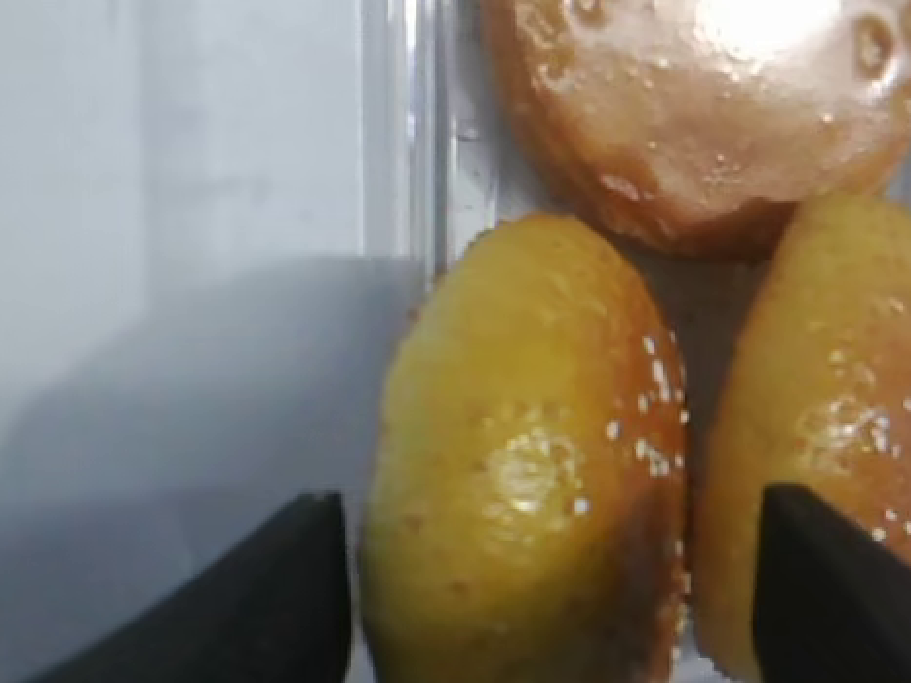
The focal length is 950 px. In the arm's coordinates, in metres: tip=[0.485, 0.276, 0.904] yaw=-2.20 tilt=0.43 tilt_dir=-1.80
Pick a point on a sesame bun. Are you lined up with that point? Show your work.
Sesame bun: at (521, 533)
Spot straight below the gripper: (553, 594)
Offset right in the picture ≈ -0.009 m
Offset up in the picture ≈ 0.014 m
Picture right, in the arm's axes = (cos(yaw), sin(yaw)) = (cos(-2.20), sin(-2.20)) = (-0.589, -0.808)
Picture up, in the arm's axes = (-sin(yaw), cos(yaw)) = (0.808, -0.589)
Move = offset right × picture right + offset up × picture up = -0.009 × (-0.589, -0.808) + 0.014 × (0.808, -0.589) = (0.017, -0.001) m
Target = tip + move = (0.485, 0.276) + (0.017, -0.001) = (0.502, 0.275) m
Distance to move = √(0.017² + (-0.001)²) = 0.017 m
Lined up (within 0.02 m)? 0.017 < 0.02, so yes
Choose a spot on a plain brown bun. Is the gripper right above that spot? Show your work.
Plain brown bun: at (718, 65)
Spot straight below the gripper: (553, 594)
Offset right in the picture ≈ 0.055 m
Offset up in the picture ≈ 0.071 m
Picture right, in the arm's axes = (cos(yaw), sin(yaw)) = (cos(-2.20), sin(-2.20)) = (-0.589, -0.808)
Picture up, in the arm's axes = (-sin(yaw), cos(yaw)) = (0.808, -0.589)
Move = offset right × picture right + offset up × picture up = 0.055 × (-0.589, -0.808) + 0.071 × (0.808, -0.589) = (0.025, -0.086) m
Target = tip + move = (0.485, 0.276) + (0.025, -0.086) = (0.510, 0.190) m
Distance to move = √(0.025² + (-0.086)²) = 0.090 m
Lined up (within 0.02 m)? 0.090 ≥ 0.02, so no
